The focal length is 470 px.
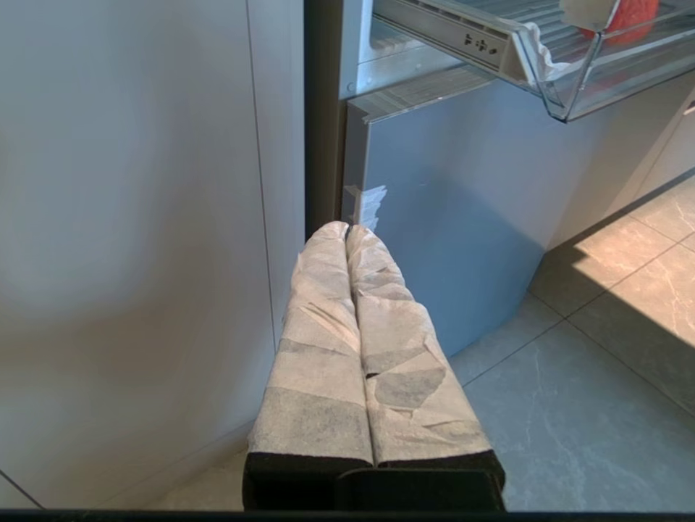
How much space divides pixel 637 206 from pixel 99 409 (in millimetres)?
1782

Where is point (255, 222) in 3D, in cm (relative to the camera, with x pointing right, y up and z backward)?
(-12.9, 5.3, -65.0)

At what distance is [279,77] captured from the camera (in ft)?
1.766

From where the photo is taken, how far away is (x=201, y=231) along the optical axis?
0.599 m

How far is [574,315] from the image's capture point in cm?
140.0

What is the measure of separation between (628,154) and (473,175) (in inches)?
31.73

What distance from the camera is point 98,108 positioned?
1.412ft

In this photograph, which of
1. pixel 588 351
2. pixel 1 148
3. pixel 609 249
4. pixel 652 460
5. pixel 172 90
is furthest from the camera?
pixel 609 249

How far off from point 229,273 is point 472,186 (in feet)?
1.312

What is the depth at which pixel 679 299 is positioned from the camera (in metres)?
1.476

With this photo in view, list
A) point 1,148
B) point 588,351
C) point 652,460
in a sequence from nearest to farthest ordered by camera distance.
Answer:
point 1,148
point 652,460
point 588,351

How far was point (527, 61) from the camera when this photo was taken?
46.1cm

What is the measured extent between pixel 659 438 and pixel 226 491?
96.6cm

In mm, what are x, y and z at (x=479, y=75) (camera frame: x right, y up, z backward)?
(168, 243, -650)

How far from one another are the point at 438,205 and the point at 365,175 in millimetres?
190

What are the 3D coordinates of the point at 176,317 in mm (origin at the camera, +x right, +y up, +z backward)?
(-247, -80, -666)

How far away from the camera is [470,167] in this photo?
739mm

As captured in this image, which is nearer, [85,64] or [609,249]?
[85,64]

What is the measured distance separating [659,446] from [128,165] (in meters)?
1.239

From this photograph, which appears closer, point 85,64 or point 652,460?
point 85,64

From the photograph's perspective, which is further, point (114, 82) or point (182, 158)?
point (182, 158)

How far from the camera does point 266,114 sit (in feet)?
1.823

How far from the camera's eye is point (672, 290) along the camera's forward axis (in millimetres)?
1498
